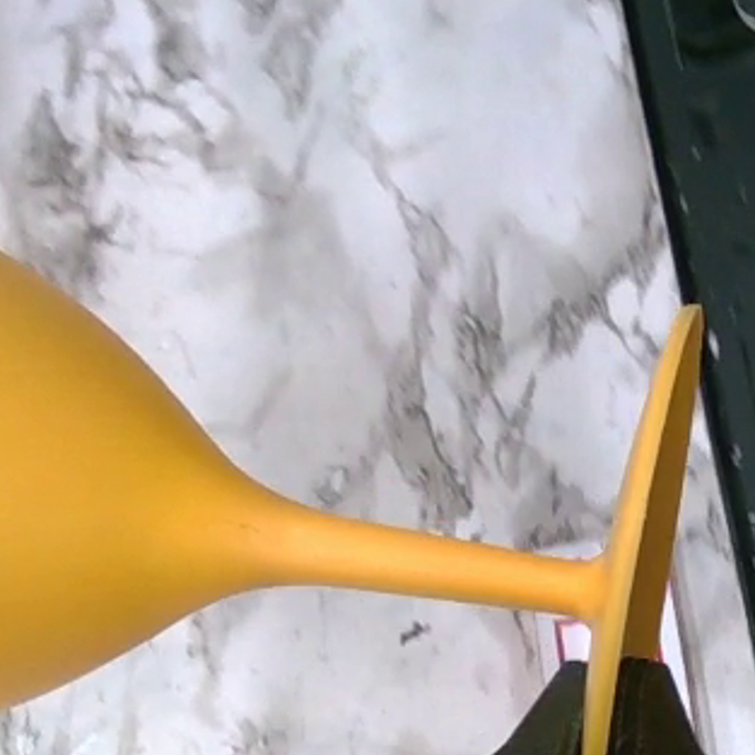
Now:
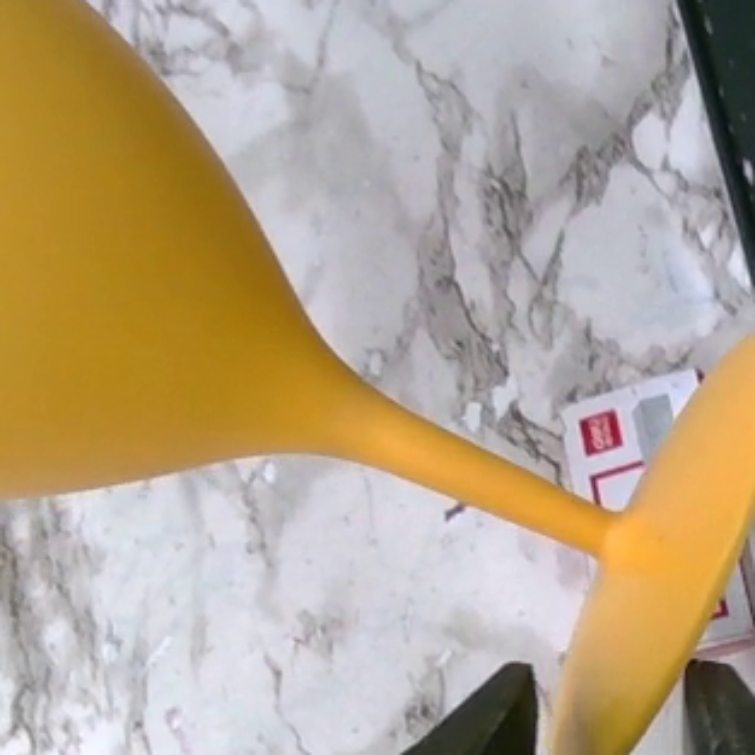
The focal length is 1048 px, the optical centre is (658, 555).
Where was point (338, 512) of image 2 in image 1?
[289, 625]
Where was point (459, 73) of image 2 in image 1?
[441, 209]
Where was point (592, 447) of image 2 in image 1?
hidden
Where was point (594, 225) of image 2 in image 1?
[565, 376]
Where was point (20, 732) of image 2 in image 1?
out of view
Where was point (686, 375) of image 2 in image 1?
hidden
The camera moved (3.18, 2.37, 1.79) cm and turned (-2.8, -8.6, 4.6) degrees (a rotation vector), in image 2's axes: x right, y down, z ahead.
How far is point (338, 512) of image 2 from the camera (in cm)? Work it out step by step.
Same point in image 1: (289, 625)
Lens distortion: small
Without the rotation = (289, 625) rotated by (2.8, 8.6, -4.6) degrees = (463, 594)
Disparity in x = 463 - 338 = 125 px
Pixels from centre = 463 - 658 = -195 px
Depth = (focal length × move right - pixels from centre × move ahead) / disparity = (1048 × 3.18 - (-195) × 1.79) / 125 = (3332.64 - (-349.05)) / 125 = 3681.69 / 125 = 29.5 cm
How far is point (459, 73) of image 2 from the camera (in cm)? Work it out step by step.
Same point in image 1: (441, 209)
Lens distortion: small
Without the rotation = (441, 209) rotated by (2.8, 8.6, -4.6) degrees = (570, 172)
Disparity in x = 570 - 459 = 111 px
Pixels from centre = 570 - 658 = -88 px
Depth = (focal length × move right - pixels from centre × move ahead) / disparity = (1048 × 3.18 - (-88) × 1.79) / 111 = (3332.64 - (-157.52)) / 111 = 3490.16 / 111 = 31.4 cm
